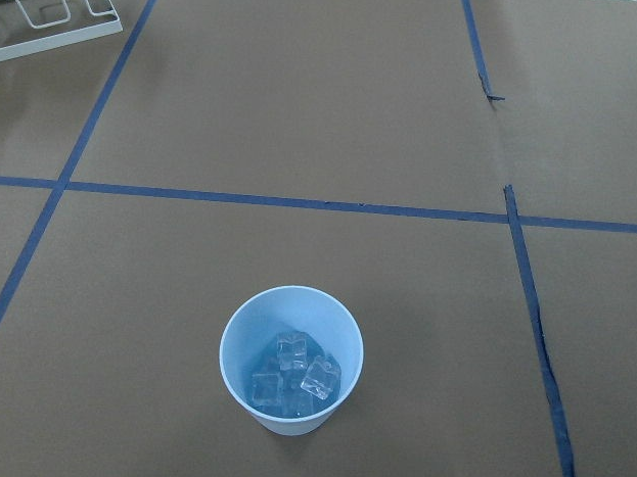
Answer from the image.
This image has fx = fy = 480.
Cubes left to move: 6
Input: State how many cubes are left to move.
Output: 6 cubes
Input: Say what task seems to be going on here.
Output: It looks like a task involving clear cubes and a cup, with some of the cubes already inside it.
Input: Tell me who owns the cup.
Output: Can't tell from the photo.
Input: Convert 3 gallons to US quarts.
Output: 3 gallons is 12 US quarts.
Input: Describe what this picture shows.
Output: A light-colored cup holding several clear cubes stands on a brownish-gray surface marked with blue tape lines, with part of a white rack-like object at the top left.
Input: Are the camera and the light blue cup at pixel (291, 358) less than 100 mm apart? Reply YES or NO.
Output: NO
